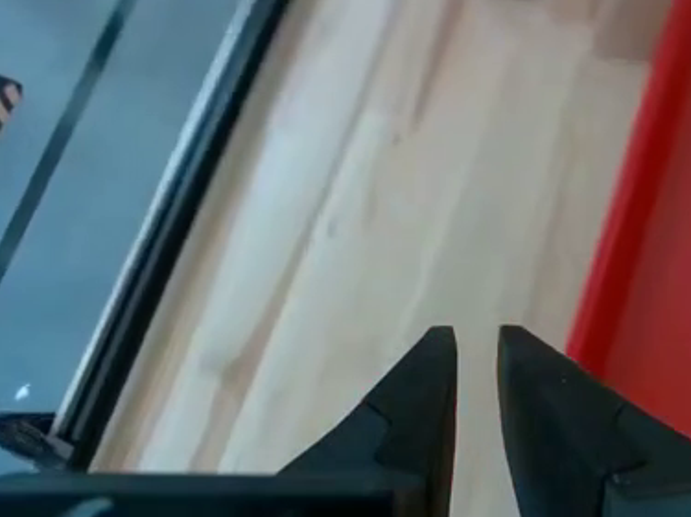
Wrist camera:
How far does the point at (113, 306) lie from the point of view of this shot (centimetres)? about 44.8 centimetres
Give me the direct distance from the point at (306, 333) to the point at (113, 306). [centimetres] about 14.9 centimetres
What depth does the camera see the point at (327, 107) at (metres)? about 0.433 metres
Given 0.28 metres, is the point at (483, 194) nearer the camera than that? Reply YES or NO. NO
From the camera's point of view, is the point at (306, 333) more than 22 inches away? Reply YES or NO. NO
